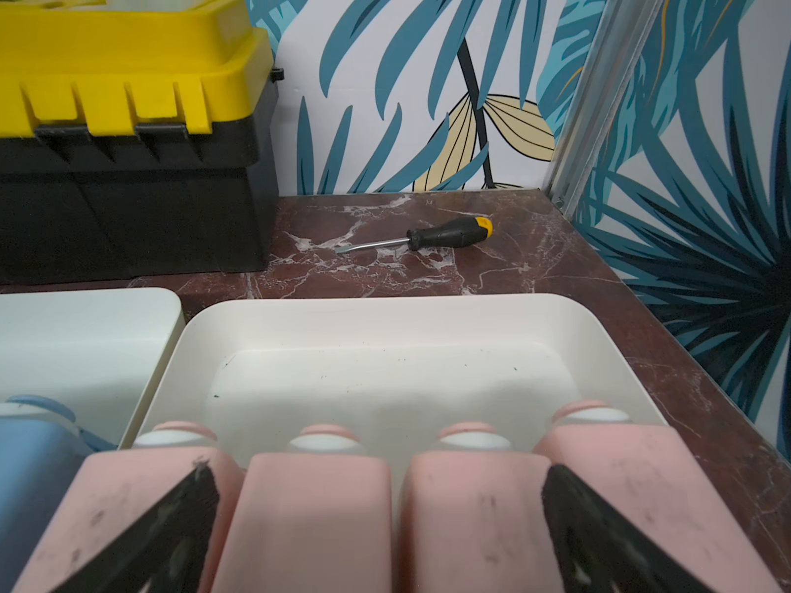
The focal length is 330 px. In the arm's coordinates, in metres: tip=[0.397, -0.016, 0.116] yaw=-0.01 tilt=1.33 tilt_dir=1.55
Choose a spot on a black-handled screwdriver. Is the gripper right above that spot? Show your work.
Black-handled screwdriver: at (463, 231)
Going straight down, the gripper lands at: (378, 512)
Error right in the image ≈ 0.084 m
Error up in the image ≈ 0.254 m
Image right, in the arm's axes = (cos(yaw), sin(yaw)) = (cos(-0.01), sin(-0.01)) = (1.000, -0.010)
Image up, in the arm's axes = (-sin(yaw), cos(yaw)) = (0.010, 1.000)
Move = error right × image right + error up × image up = 0.084 × (1.000, -0.010) + 0.254 × (0.010, 1.000) = (0.087, 0.253) m
Target = tip + move = (0.397, -0.016) + (0.087, 0.253) = (0.484, 0.237) m
Length of the move = √(0.087² + 0.253²) = 0.268 m
Lined up (within 0.02 m)? 0.268 ≥ 0.02, so no
